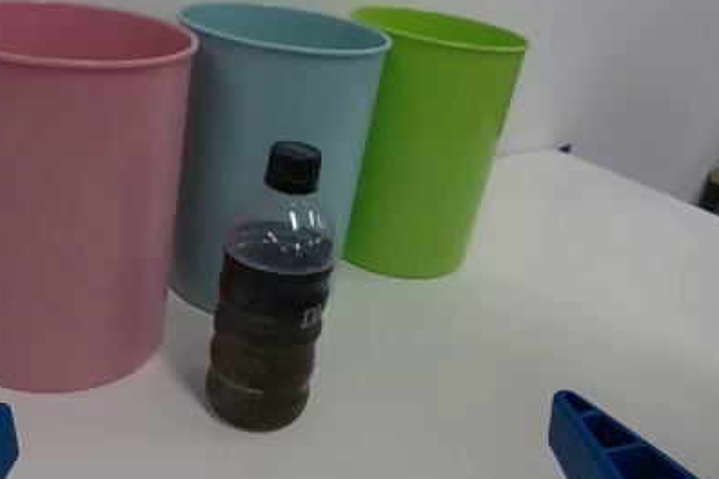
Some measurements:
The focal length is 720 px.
- the light blue bin at (247, 78) camera distance: 486 mm.
- the black cap at (287, 167) measured width: 30 mm.
- the bottle at (275, 276) grasp width: 64 mm.
- real length of the bottle at (275, 276): 185 mm.
- the green bin at (442, 107) camera range: 600 mm.
